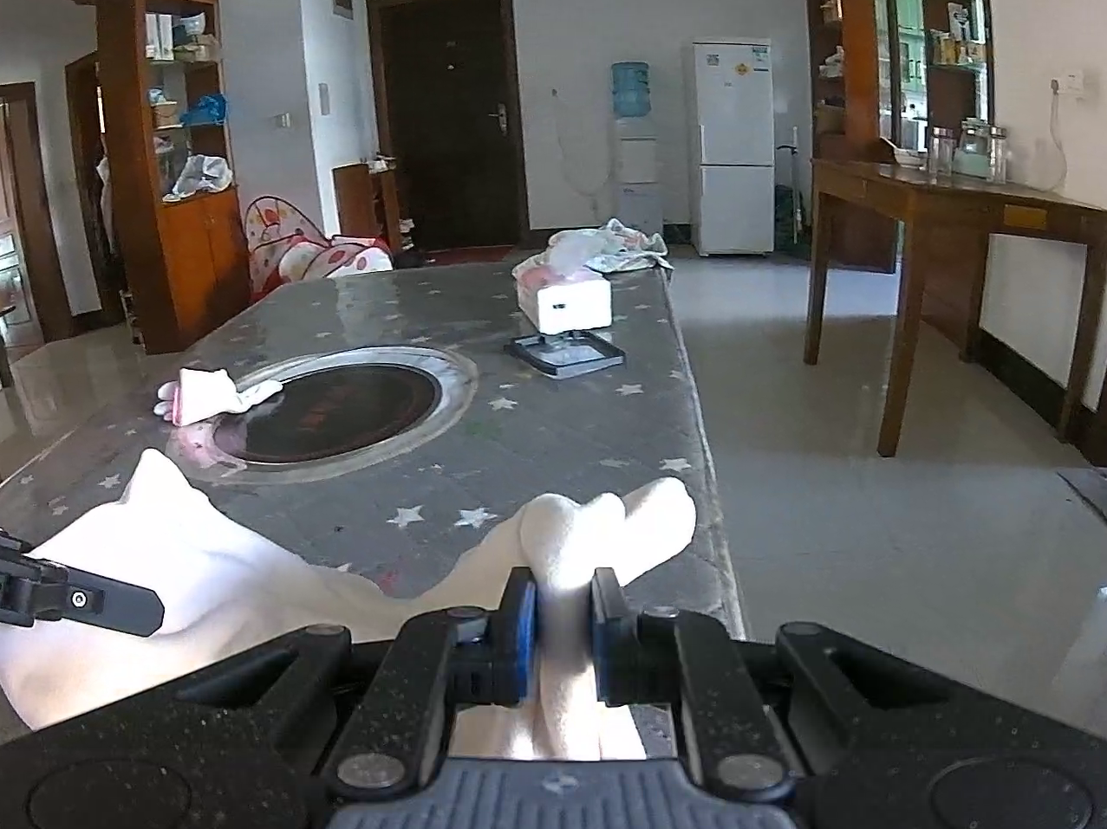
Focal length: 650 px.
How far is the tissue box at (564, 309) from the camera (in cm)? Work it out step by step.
Real size ≈ 6.3 cm
Endpoints: (563, 275), (566, 330)
Size in pixels = √((566 - 563)² + (330 - 275)²) = 55 px
Depth = focal length × real size / size in pixels = 650 × 6.3 / 55 = 74.5 cm
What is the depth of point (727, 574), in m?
0.35
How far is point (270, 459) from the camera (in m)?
0.51
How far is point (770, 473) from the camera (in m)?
1.72
